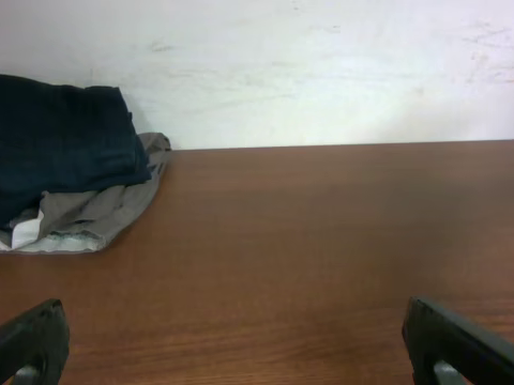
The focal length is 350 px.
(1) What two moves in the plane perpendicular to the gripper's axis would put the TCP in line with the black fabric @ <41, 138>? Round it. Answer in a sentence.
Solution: Move the gripper 26 cm to the left and 6 cm down.
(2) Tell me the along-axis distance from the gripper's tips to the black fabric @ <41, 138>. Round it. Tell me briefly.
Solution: Roughly 36 cm ahead of the tips.
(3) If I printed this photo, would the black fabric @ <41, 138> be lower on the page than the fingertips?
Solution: No.
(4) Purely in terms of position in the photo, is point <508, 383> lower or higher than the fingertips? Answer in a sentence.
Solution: In the photo, point <508, 383> appears lower than the fingertips.
